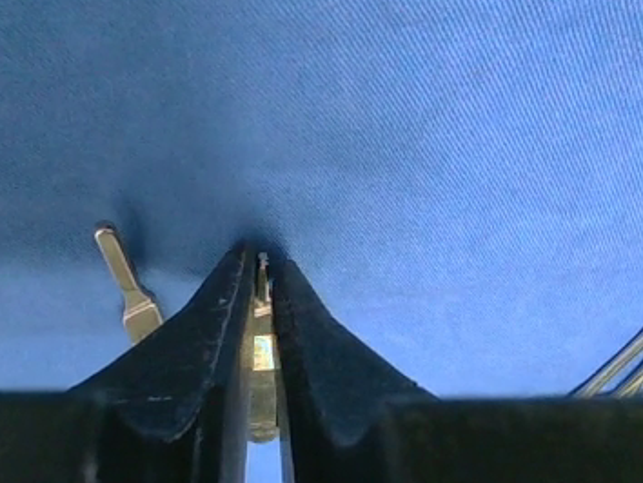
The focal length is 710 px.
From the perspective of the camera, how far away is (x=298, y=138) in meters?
0.118

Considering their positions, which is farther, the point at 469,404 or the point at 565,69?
the point at 565,69

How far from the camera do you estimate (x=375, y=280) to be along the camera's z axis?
0.159 m

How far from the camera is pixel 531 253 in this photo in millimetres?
157

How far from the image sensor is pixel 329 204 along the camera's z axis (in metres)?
0.134

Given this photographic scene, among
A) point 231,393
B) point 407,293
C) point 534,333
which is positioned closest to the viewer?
point 231,393

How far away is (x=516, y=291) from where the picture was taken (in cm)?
17.0

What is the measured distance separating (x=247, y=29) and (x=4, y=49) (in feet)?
0.113

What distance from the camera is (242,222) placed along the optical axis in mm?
135

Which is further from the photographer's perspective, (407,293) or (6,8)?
(407,293)

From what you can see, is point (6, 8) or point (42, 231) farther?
point (42, 231)

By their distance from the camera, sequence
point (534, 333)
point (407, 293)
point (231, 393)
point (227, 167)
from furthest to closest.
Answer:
point (534, 333)
point (407, 293)
point (227, 167)
point (231, 393)

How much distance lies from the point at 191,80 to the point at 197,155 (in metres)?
0.016

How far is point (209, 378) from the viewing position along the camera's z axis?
0.083 m

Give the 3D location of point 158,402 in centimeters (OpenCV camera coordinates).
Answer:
(-1.7, 1.6, 7.4)

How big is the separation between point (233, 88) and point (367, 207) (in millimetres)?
40

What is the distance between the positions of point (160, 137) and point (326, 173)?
3.0cm

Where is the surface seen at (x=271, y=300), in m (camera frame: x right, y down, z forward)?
(-0.008, 0.009, 0.113)

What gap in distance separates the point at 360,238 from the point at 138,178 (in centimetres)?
4.7

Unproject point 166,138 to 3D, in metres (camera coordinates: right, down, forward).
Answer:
(-0.025, -0.017, 0.114)

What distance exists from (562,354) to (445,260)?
69 mm

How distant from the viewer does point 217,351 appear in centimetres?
9.1

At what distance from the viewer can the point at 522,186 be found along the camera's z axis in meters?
0.137
